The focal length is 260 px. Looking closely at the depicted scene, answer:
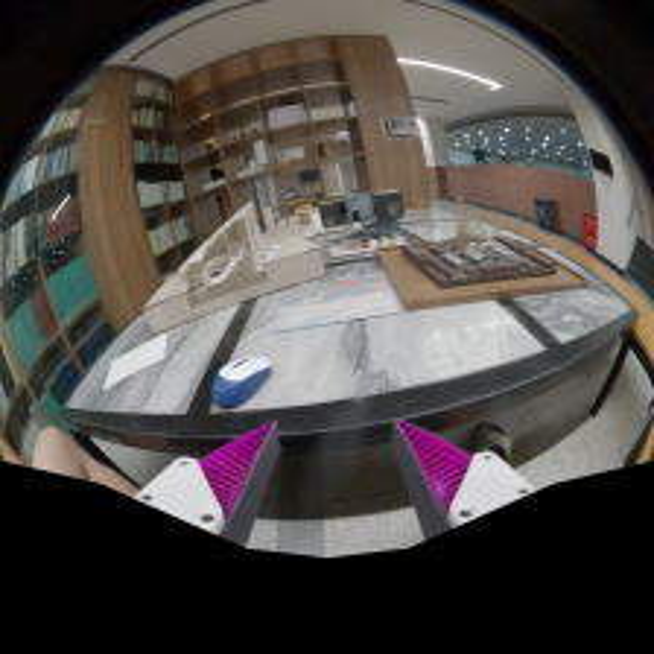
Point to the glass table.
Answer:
(410, 345)

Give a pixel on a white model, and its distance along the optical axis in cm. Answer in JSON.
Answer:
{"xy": [240, 258], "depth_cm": 63.2}

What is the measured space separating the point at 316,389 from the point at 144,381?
1.249 feet

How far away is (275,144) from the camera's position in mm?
2705

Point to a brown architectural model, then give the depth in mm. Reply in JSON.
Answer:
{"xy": [477, 264], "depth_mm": 529}

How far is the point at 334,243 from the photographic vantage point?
103.9 centimetres

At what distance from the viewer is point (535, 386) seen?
0.26m

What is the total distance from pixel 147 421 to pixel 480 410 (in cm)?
50.3

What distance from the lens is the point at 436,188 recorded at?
6.07m

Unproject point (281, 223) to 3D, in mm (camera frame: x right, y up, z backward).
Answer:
(-324, 730, -1692)

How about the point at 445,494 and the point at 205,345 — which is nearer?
the point at 445,494

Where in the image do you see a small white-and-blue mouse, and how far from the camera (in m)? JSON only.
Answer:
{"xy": [240, 375], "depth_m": 0.352}

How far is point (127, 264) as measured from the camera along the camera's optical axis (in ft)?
4.77

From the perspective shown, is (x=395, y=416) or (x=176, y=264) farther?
(x=176, y=264)

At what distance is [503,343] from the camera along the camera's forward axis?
34.1 centimetres

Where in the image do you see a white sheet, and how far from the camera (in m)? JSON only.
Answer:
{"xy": [138, 363], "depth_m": 0.491}

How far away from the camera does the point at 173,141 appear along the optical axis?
198.8 centimetres

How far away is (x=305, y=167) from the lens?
2780 mm

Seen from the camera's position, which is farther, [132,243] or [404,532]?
[132,243]

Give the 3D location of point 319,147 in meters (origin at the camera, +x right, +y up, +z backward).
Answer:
(-0.098, 2.252, -2.640)

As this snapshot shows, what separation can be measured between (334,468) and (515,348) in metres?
0.59

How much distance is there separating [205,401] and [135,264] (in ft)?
6.25
